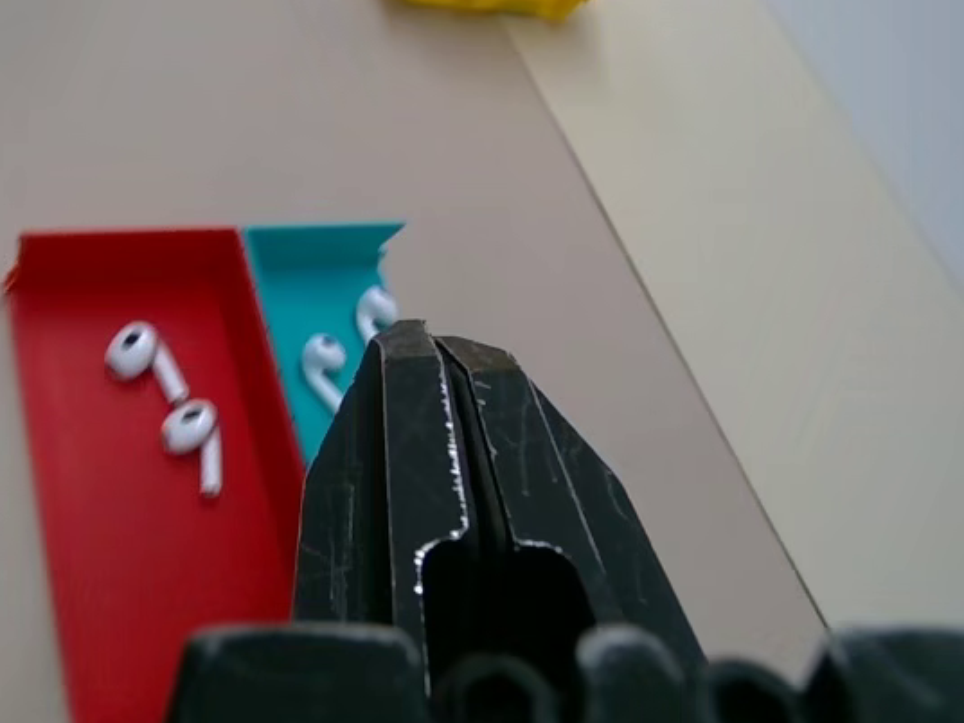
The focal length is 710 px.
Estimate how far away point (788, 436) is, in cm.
38.3
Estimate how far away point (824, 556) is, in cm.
35.1
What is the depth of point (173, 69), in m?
0.309
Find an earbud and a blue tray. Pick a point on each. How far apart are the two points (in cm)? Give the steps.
Earbud: pixel (137, 351), depth ≈ 22.6 cm
Blue tray: pixel (313, 270), depth ≈ 28.5 cm
Gap across the image ≈ 5.8 cm
Depth gap = 28.5 − 22.6 = 5.9 cm
Total distance = √(gap across the image² + depth gap²) = √(5.8² + 5.9²) = 8.3 cm
